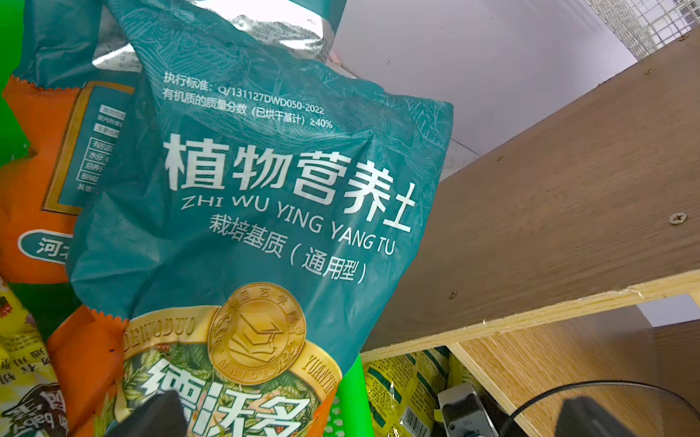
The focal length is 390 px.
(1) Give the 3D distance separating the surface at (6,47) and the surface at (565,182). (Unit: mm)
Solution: 405 mm.
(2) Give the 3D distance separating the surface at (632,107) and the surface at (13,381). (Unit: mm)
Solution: 429 mm.
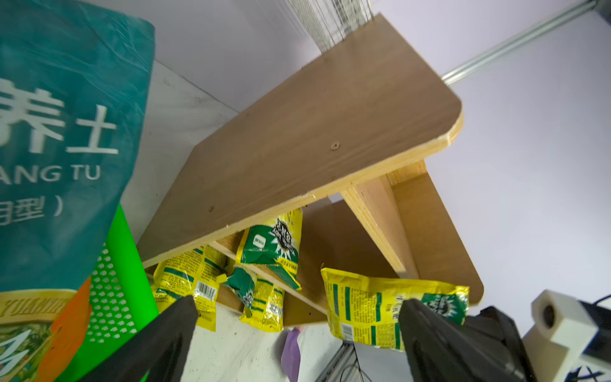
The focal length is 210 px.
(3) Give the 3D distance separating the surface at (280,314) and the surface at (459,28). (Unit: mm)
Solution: 794 mm.
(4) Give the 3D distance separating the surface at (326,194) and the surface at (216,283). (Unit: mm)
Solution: 284 mm.
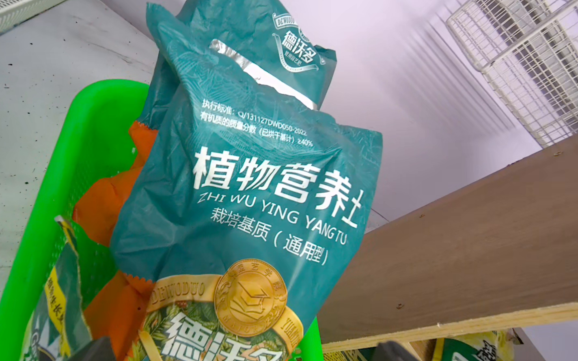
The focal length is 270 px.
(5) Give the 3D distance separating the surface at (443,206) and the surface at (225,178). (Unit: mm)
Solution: 350 mm.
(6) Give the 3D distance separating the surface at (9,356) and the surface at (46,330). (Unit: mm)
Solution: 36 mm.
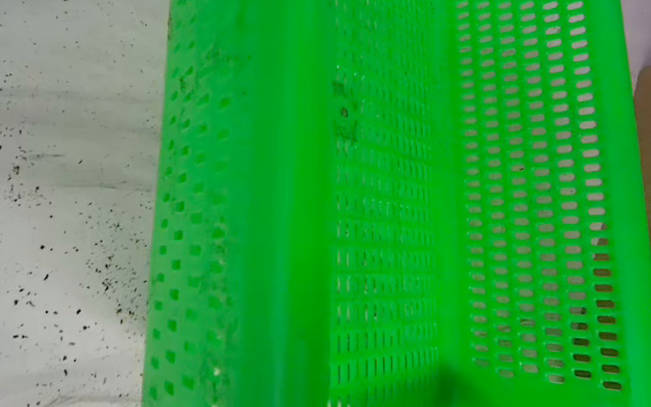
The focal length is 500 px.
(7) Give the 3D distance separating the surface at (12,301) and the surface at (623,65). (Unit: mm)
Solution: 295 mm.
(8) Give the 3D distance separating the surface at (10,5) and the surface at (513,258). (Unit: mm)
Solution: 286 mm.
